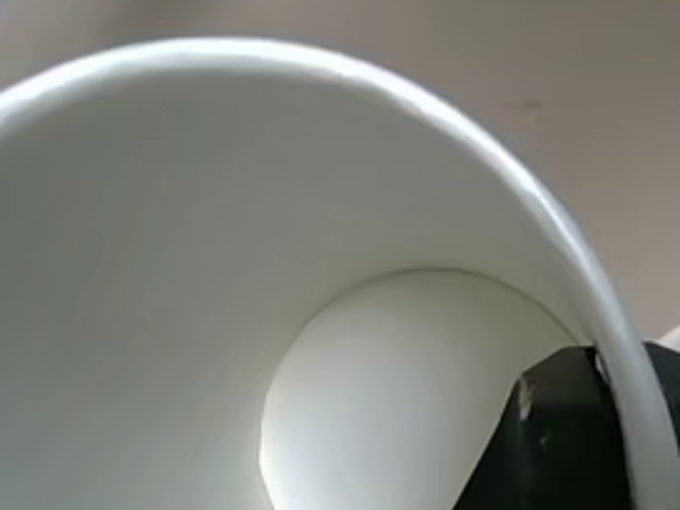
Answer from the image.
the point at (457,386) vs the point at (506,1), which is further away
Answer:
The point at (506,1) is further away.
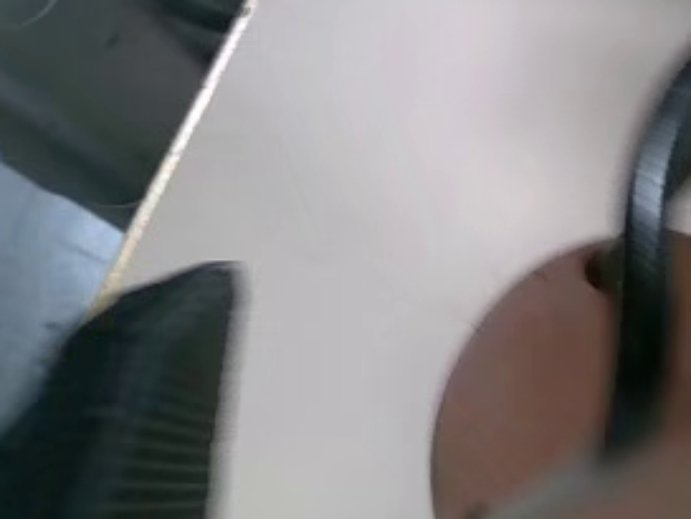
the point at (261,24) vs the point at (439,350), which is further away
Answer:
The point at (261,24) is further away.
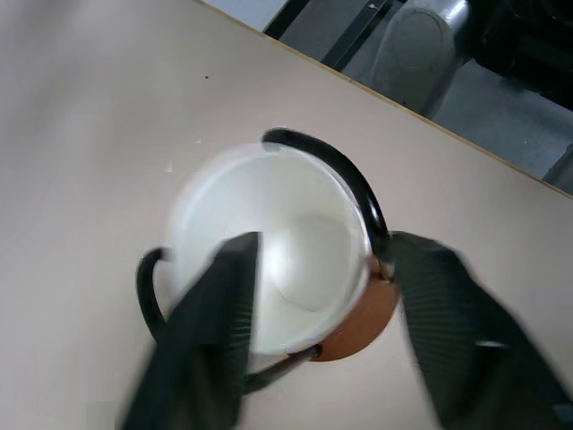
the point at (365,13) vs the point at (237,252), which is further away
Answer:
The point at (365,13) is further away.
